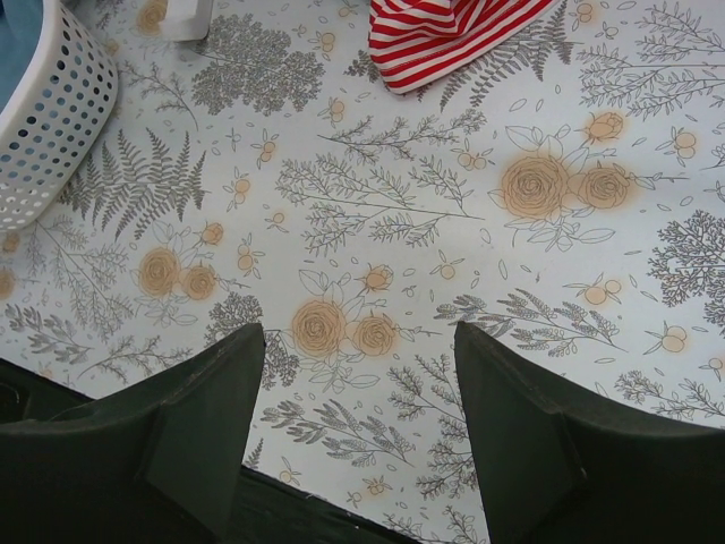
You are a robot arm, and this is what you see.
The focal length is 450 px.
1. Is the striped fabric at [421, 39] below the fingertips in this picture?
no
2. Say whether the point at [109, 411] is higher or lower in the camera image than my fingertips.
lower
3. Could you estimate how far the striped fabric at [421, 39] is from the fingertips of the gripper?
0.234 m
